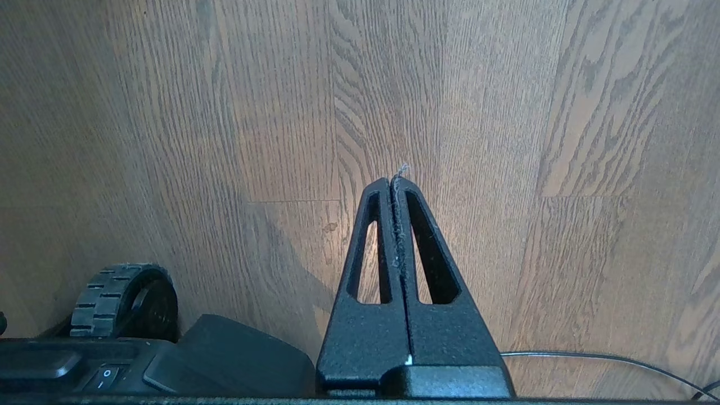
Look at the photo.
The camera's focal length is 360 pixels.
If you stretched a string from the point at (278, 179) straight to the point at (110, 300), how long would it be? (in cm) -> 24 centimetres.
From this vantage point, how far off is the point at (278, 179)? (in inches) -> 18 inches.
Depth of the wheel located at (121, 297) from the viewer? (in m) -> 0.43 metres.
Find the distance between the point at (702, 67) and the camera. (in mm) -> 394 millimetres.
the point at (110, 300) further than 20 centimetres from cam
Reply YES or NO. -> YES.
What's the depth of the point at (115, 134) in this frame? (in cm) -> 45 centimetres.
